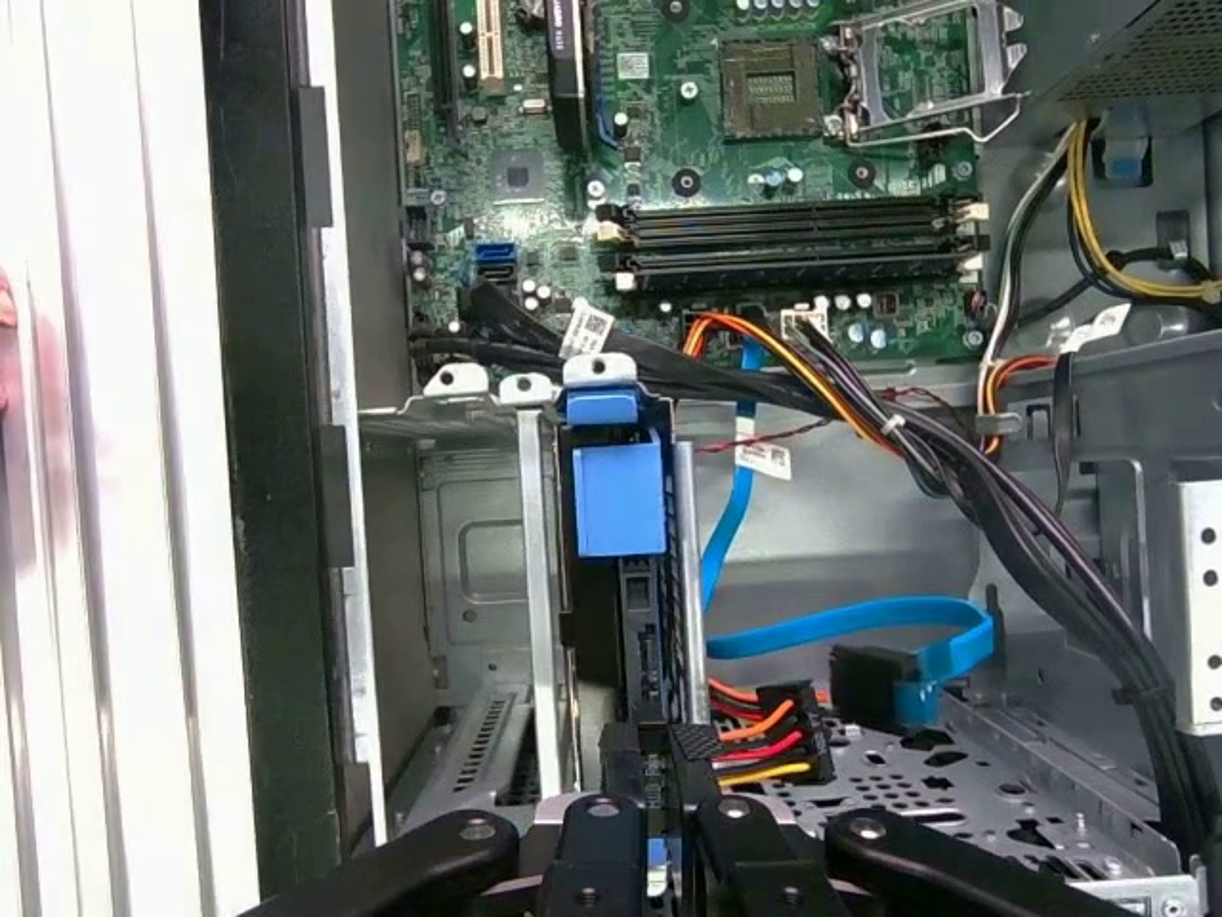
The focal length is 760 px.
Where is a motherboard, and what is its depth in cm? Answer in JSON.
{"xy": [642, 161], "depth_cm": 32.3}
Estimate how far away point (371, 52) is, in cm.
29.1
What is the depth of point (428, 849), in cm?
10.1
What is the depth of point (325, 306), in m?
0.171
